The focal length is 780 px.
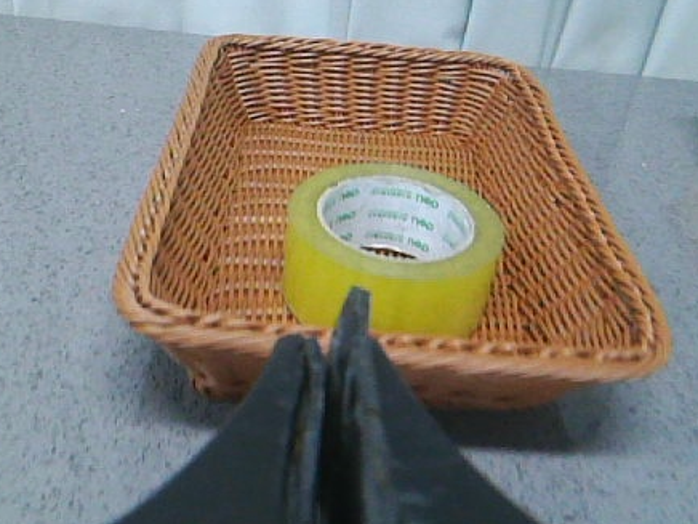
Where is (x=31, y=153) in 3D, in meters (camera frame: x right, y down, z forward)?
(-0.216, -0.074, 0.530)

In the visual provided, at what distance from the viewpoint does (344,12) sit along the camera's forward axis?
0.738 metres

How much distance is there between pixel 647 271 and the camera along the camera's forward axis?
49.8 centimetres

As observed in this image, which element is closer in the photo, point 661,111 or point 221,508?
point 221,508

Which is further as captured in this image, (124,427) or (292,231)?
(292,231)

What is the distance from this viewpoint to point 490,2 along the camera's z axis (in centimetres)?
73.3

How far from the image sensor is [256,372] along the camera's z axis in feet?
1.106

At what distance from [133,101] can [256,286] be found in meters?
0.261

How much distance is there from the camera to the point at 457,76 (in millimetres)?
584

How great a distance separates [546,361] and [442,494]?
0.255 metres

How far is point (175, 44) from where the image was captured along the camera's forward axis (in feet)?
2.352

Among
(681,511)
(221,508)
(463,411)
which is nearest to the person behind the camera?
(221,508)

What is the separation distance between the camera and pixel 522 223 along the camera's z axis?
472 mm

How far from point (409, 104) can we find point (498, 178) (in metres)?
0.108

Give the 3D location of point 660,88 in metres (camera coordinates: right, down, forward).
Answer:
(0.302, -0.168, 0.762)

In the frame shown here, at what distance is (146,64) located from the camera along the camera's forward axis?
67.3 cm

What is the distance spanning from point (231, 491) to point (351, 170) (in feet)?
1.192

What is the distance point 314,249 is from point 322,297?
0.024m

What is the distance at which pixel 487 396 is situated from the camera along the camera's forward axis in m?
0.358

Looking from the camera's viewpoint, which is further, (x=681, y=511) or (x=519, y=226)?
(x=519, y=226)

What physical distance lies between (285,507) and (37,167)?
1.616 feet

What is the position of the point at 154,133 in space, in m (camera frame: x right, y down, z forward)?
(-0.144, -0.095, 0.573)

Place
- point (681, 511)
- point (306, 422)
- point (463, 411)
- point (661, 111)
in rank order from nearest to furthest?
point (306, 422) < point (681, 511) < point (463, 411) < point (661, 111)
